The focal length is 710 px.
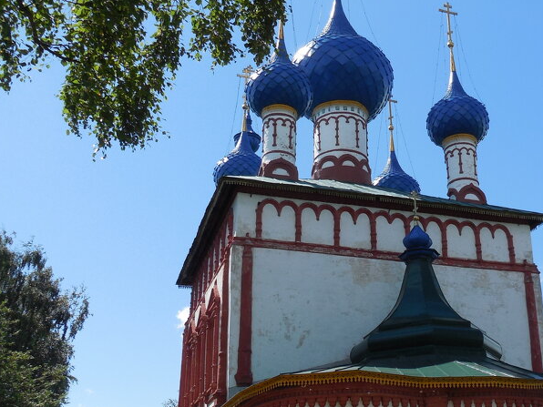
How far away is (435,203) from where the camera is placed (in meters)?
15.9

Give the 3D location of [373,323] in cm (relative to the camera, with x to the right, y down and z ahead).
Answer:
(214, 252, 1459)

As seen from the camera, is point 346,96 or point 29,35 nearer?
point 29,35

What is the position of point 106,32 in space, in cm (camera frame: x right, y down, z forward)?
(-176, -183, 806)

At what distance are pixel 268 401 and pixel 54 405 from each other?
10.4 m

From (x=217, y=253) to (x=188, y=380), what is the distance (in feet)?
15.0

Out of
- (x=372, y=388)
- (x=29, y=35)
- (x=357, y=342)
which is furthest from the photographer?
(x=357, y=342)

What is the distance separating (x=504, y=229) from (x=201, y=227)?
286 inches

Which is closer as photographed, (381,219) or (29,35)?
(29,35)

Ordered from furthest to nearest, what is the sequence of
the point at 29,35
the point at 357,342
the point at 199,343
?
1. the point at 199,343
2. the point at 357,342
3. the point at 29,35

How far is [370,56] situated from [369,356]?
32.5 ft

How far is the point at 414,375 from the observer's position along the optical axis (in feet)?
35.1

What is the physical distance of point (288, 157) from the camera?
63.2ft

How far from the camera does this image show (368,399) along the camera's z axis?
10595mm

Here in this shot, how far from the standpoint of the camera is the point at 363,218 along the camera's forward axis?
15490mm

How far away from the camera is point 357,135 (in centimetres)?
1937

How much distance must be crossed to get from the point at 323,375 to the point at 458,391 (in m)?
2.16

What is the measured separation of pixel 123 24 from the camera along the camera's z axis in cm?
801

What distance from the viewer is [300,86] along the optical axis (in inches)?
769

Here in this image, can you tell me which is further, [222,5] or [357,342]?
[357,342]

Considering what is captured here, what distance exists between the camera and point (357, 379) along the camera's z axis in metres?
10.6

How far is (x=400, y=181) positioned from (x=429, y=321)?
41.7 feet

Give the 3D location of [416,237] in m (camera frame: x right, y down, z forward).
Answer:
(2.96, 0.68, 14.21)
